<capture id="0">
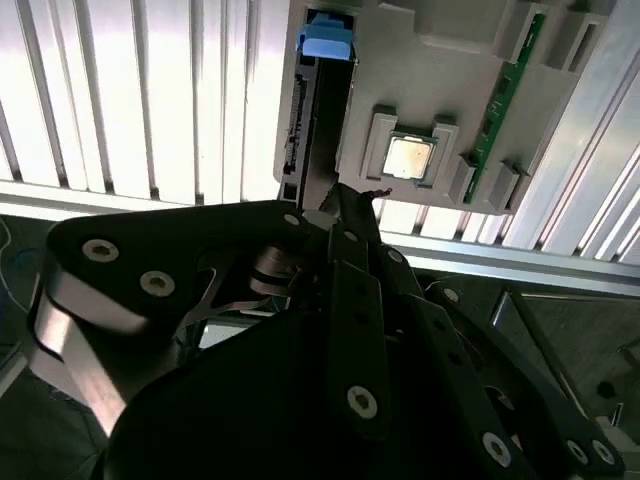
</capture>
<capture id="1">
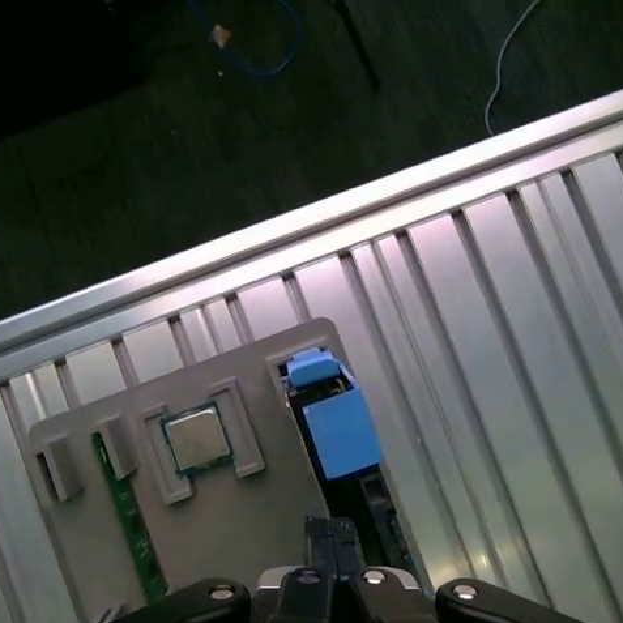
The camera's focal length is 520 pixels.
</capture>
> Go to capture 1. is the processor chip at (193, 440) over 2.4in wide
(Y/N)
N
